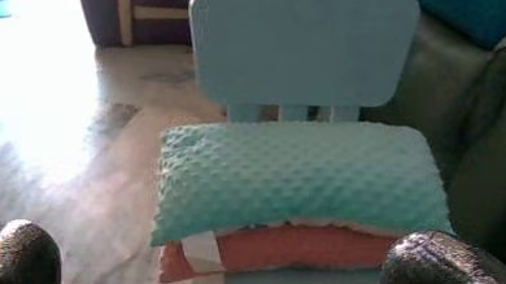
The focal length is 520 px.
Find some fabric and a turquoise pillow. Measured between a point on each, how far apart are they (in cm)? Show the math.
Fabric: at (287, 245), depth ≈ 76.1 cm
Turquoise pillow: at (230, 177), depth ≈ 74.2 cm
Gap across the image ≈ 13.0 cm
Depth gap = 76.1 - 74.2 = 1.9 cm
Total distance = √(gap across the image² + depth gap²) = √(13.0² + 1.9²) = 13.1 cm
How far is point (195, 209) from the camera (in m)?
0.734
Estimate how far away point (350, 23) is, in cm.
85.5
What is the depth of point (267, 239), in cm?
75.3
